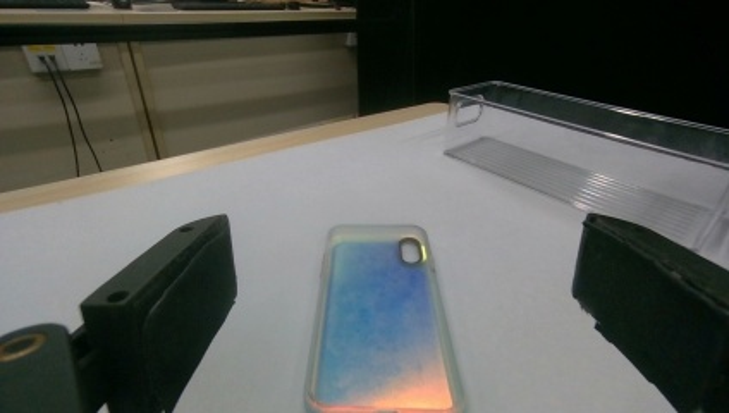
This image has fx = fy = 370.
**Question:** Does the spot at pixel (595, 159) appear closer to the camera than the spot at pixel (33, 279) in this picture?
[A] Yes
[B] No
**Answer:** [B]

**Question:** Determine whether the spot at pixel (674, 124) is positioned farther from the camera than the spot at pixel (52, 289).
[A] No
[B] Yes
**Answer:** [B]

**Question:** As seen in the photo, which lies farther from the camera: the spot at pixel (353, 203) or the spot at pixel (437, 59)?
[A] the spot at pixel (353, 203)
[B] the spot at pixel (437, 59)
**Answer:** [B]

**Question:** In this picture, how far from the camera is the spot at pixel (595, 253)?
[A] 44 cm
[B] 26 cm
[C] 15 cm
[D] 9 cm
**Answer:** [D]

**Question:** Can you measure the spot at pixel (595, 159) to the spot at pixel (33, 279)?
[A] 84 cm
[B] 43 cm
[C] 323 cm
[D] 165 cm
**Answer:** [B]

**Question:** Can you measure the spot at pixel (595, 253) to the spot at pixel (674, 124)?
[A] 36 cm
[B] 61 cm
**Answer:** [A]

